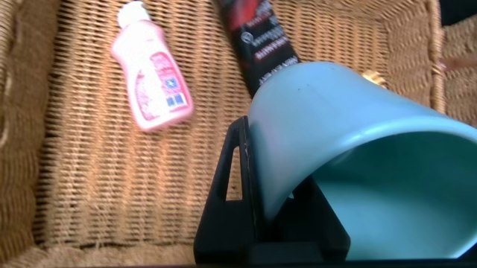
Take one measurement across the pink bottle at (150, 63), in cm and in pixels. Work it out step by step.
Physical span ≈ 4.4 cm
Endpoints: (124, 72), (172, 56)
Span in pixels = √((172 - 124)² + (72 - 56)²) = 51 px
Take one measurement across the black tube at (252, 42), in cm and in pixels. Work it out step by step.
Physical span ≈ 5.6 cm
Endpoints: (234, 49), (283, 31)
Span in pixels = √((283 - 234)² + (49 - 31)²) = 52 px
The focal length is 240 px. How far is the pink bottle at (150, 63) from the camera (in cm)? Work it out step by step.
Distance from the camera = focal length × physical span / span in pixels = 240 × 4.4 / 51 = 20.7 cm
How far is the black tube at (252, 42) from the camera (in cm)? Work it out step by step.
Distance from the camera = focal length × physical span / span in pixels = 240 × 5.6 / 52 = 25.8 cm
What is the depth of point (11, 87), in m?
0.17
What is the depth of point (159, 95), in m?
0.21
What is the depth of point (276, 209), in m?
0.08
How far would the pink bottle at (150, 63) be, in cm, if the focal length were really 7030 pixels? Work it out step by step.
Distance from the camera = focal length × physical span / span in pixels = 7030 × 4.4 / 51 = 606.5 cm
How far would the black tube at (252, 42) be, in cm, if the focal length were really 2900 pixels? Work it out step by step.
Distance from the camera = focal length × physical span / span in pixels = 2900 × 5.6 / 52 = 312.3 cm
